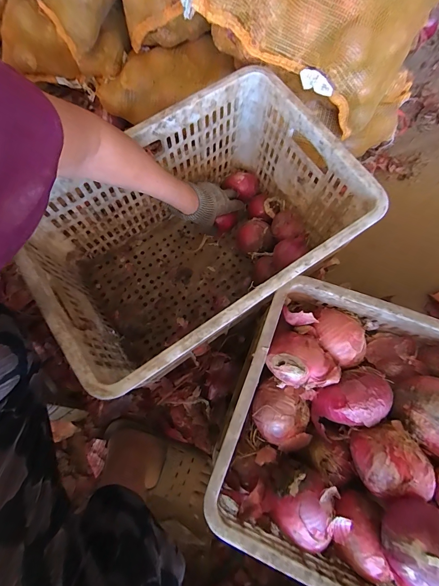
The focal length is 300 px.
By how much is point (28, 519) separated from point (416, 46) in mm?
1336

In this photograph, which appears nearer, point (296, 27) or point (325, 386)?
point (325, 386)

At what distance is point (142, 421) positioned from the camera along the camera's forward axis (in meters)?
0.65

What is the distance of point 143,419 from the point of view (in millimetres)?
649

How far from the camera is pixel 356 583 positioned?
38.3 centimetres

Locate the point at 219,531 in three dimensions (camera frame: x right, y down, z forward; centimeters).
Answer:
(0.0, 29.2, 37.5)

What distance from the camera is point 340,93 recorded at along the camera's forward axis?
0.58 metres

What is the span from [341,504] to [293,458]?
0.08 metres

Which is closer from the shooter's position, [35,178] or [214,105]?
[35,178]

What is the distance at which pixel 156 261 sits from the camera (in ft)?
2.47

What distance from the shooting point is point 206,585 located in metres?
0.59

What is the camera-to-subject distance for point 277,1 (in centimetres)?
48.8

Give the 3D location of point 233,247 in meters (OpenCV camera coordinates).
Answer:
(0.034, -0.116, 0.761)

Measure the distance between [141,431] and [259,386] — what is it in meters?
0.31

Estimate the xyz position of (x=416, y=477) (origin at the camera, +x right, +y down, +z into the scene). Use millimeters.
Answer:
(245, 229, 386)

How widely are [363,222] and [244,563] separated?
67.0cm

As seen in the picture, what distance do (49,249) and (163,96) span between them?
0.49m

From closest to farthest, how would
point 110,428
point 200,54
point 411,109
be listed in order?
point 110,428, point 200,54, point 411,109

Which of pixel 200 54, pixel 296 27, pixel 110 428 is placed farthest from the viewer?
pixel 200 54

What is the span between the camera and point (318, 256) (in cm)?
45.1

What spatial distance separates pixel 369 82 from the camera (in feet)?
1.84

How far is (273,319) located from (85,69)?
0.80 meters

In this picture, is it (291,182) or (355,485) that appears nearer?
(355,485)
